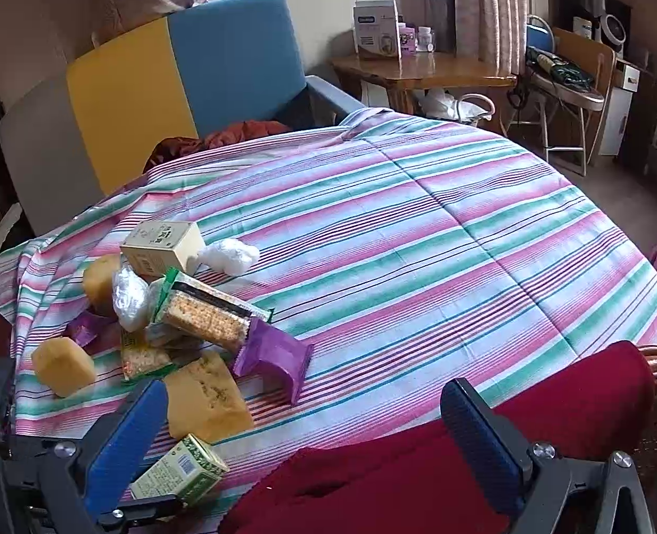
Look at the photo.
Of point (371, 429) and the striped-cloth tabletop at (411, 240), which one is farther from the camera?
The striped-cloth tabletop at (411, 240)
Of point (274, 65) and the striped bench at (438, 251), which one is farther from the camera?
Point (274, 65)
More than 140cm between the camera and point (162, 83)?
No
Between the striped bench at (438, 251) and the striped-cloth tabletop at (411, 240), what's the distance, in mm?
34mm
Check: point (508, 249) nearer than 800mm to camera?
Yes
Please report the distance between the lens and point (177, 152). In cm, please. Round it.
70cm
